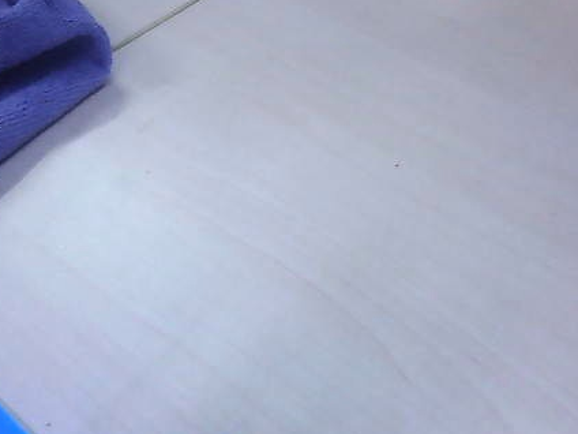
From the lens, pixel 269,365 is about 22.3 centimetres away.
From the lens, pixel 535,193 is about 28.5 centimetres away.
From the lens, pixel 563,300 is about 25.0 centimetres away.
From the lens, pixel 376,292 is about 24.6 centimetres away.
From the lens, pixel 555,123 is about 31.6 centimetres away.
